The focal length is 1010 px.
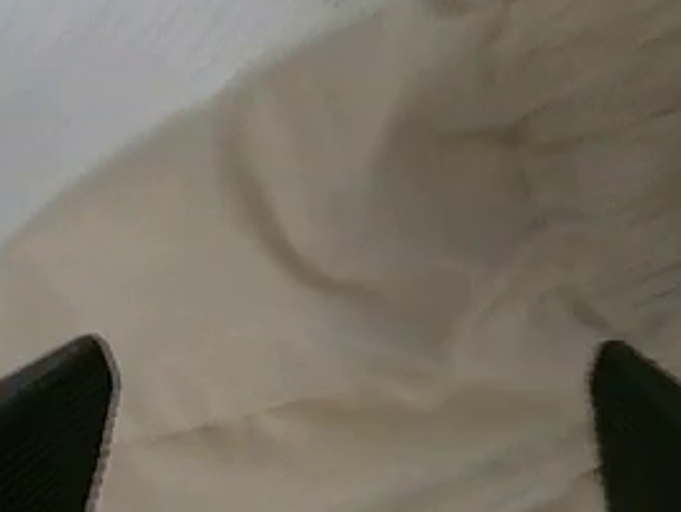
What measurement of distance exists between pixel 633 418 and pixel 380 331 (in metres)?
0.141

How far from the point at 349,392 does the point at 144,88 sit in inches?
3.86

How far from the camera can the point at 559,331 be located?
249 mm

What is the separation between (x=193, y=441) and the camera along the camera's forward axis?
29.0 centimetres

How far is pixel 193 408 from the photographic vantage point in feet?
0.934

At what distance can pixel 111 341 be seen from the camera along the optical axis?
289mm

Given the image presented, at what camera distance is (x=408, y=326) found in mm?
259

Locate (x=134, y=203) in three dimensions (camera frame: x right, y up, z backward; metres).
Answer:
(-0.057, 0.015, -0.281)

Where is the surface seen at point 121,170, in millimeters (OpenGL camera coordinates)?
(-60, 24, -280)

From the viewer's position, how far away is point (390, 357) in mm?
264

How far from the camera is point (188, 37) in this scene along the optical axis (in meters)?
0.261

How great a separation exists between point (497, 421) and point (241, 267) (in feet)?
0.261

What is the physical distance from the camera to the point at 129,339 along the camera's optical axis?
0.287 m

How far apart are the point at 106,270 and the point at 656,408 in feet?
0.667

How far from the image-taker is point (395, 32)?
236 mm

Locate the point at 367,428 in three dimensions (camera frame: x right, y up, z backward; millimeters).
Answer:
(8, -47, -275)
